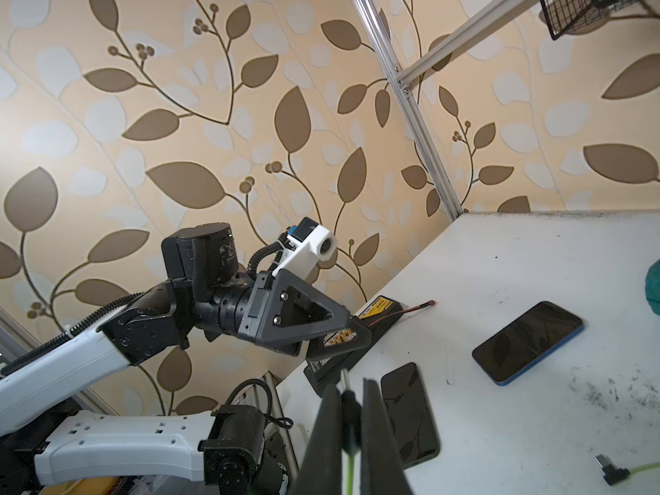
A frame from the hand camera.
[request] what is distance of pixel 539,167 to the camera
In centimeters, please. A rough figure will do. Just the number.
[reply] 57
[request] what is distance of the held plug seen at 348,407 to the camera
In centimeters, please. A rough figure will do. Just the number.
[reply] 9
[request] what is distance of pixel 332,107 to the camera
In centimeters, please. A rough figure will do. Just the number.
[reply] 73
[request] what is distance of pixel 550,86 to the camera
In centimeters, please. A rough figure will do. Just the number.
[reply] 48
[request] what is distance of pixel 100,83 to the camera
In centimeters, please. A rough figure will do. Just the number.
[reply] 57
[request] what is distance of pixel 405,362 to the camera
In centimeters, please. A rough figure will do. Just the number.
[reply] 51
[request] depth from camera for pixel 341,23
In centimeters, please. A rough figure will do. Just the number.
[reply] 71
